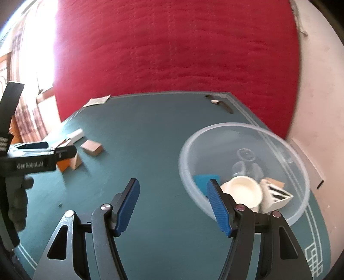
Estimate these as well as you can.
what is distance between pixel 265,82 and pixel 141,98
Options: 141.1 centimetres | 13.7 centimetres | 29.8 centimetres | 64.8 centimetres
64.8 centimetres

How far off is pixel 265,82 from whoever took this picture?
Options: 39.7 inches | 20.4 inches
20.4 inches

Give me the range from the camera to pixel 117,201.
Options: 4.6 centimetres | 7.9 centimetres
7.9 centimetres

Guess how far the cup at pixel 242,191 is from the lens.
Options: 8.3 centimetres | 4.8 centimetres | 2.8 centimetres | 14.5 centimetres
14.5 centimetres

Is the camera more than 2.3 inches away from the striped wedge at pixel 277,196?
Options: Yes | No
Yes

